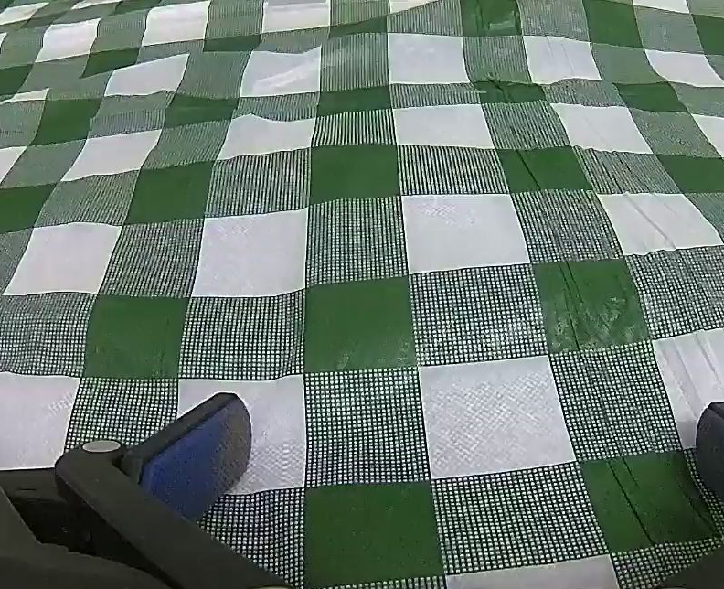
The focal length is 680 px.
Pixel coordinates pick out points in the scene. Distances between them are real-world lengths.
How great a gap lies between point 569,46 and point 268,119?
14.1cm

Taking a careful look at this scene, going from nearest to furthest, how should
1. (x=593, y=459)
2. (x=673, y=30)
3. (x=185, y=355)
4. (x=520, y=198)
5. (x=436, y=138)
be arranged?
(x=593, y=459)
(x=185, y=355)
(x=520, y=198)
(x=436, y=138)
(x=673, y=30)

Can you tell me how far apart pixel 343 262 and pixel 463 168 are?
0.179 feet

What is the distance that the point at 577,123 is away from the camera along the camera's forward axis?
239 mm

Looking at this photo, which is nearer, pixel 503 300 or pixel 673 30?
pixel 503 300

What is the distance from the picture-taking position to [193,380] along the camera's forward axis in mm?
170

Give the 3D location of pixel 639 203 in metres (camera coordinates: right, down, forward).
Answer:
(0.086, -0.028, 0.199)

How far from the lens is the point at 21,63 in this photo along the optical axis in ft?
1.04

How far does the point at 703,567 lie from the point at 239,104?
24.0 cm

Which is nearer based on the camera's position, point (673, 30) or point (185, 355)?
point (185, 355)

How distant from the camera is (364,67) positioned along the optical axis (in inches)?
10.90

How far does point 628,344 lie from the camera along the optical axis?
16.4 centimetres

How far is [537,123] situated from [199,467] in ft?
0.58

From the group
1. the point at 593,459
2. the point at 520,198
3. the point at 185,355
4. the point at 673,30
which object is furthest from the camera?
the point at 673,30

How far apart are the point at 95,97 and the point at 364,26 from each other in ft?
0.41

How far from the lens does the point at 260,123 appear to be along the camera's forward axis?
0.815 feet

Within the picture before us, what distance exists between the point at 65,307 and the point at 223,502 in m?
0.08

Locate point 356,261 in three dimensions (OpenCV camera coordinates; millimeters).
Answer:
(-2, -9, 192)

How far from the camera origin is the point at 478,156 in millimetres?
222

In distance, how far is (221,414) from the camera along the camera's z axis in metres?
0.13

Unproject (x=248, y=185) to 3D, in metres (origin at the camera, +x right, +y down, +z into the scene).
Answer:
(-0.037, -0.035, 0.219)

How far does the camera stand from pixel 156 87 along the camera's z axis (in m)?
0.28

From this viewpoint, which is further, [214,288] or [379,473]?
[214,288]
